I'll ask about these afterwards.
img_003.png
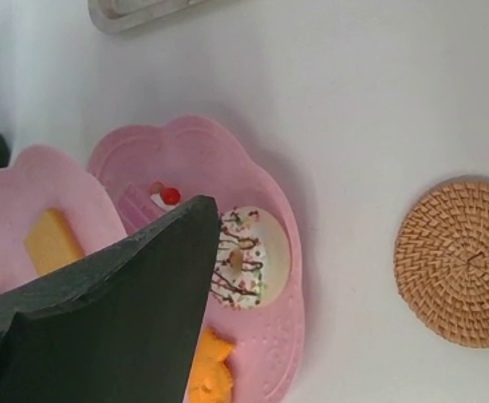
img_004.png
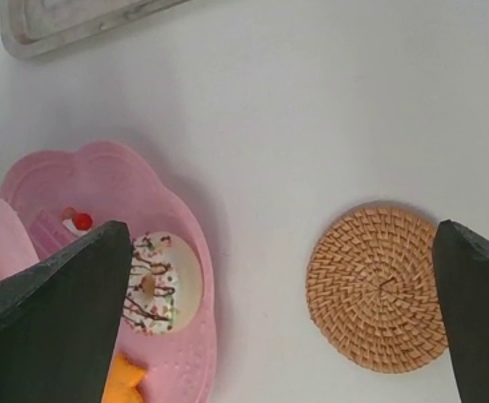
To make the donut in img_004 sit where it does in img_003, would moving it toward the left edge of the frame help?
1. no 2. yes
1
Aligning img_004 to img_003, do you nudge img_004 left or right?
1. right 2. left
1
